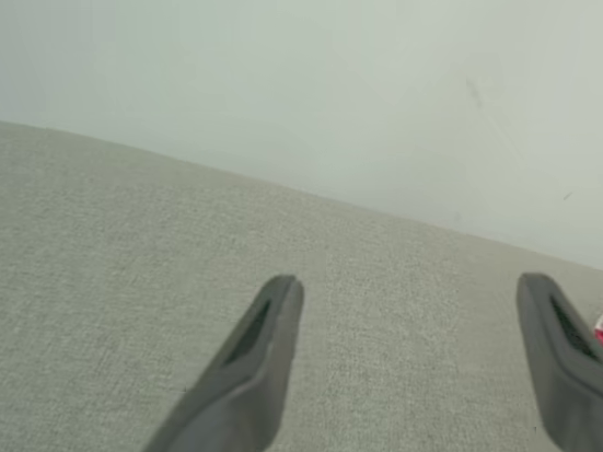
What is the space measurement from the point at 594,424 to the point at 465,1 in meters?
0.528

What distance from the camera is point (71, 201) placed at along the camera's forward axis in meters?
0.340

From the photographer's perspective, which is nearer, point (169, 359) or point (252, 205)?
point (169, 359)

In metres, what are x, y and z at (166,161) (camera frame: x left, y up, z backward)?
(0.101, 0.050, -0.426)

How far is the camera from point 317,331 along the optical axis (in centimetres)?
27.4

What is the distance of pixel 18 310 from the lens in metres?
0.257

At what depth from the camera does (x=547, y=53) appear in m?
0.527

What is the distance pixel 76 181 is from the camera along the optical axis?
0.364 metres

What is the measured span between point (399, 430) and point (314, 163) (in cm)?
42.2

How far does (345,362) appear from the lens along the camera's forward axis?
25.7 cm

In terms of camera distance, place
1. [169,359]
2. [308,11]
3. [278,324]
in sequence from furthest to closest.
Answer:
[308,11] → [169,359] → [278,324]

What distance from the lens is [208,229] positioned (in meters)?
0.340

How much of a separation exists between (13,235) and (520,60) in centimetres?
47.8

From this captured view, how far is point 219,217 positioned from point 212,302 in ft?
0.293

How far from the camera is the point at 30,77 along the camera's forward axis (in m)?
0.607

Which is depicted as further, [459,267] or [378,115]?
[378,115]

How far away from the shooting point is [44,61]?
59.8 centimetres

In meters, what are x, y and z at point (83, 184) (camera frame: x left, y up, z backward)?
(0.136, 0.027, -0.363)

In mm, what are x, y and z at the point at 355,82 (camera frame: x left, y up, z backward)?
(-55, 154, -565)

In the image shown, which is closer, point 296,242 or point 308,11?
point 296,242

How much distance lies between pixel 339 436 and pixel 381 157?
424 mm

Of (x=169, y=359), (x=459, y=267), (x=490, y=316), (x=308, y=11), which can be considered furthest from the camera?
(x=308, y=11)
